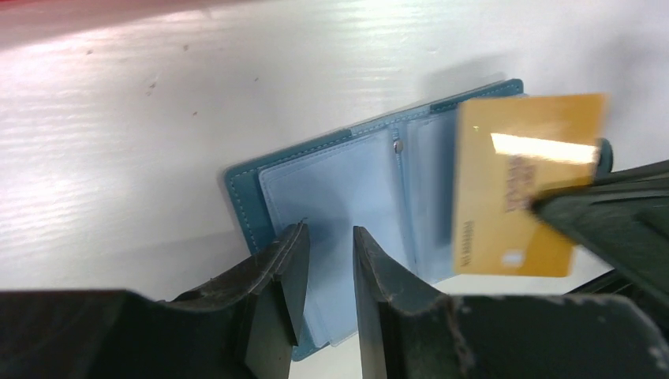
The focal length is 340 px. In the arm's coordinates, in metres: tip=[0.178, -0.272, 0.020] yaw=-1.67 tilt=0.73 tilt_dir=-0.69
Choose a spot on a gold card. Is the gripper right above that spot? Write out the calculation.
Gold card: pixel (528, 150)
Where the gripper would land: (320, 224)
Gap right in the picture: about 0.075 m
Gap up in the picture: about 0.036 m
Picture right, in the arm's axes = (cos(yaw), sin(yaw)) = (cos(-1.67), sin(-1.67)) = (-0.099, -0.995)
Picture up, in the arm's axes = (-sin(yaw), cos(yaw)) = (0.995, -0.099)
Move = gap right * picture right + gap up * picture up = 0.075 * (-0.099, -0.995) + 0.036 * (0.995, -0.099) = (0.028, -0.078) m
New position = tip + move = (0.178, -0.272) + (0.028, -0.078) = (0.206, -0.350) m
Length of the move = sqrt(0.028^2 + (-0.078)^2) = 0.083 m
Lined up (within 0.02 m)? 0.083 >= 0.02, so no
